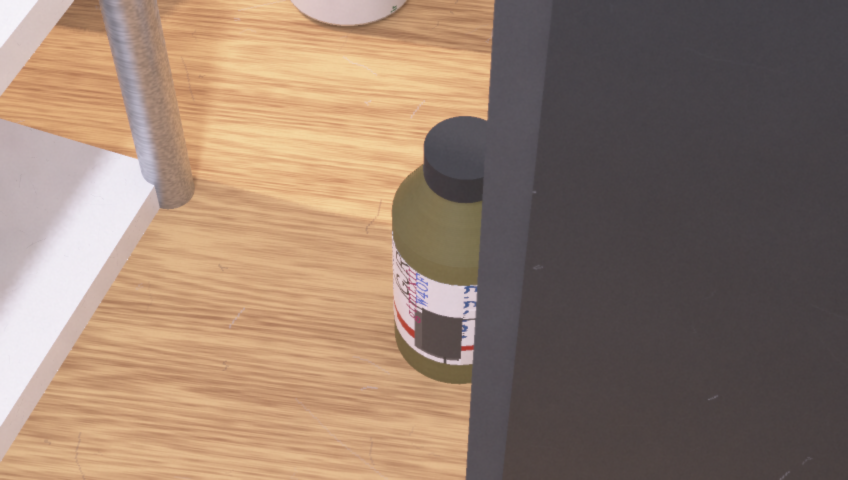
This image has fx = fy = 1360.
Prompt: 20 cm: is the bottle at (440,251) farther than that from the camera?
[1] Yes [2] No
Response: [1]

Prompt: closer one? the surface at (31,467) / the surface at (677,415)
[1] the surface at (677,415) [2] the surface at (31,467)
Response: [1]

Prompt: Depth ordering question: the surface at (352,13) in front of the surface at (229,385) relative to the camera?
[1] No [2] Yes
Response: [1]

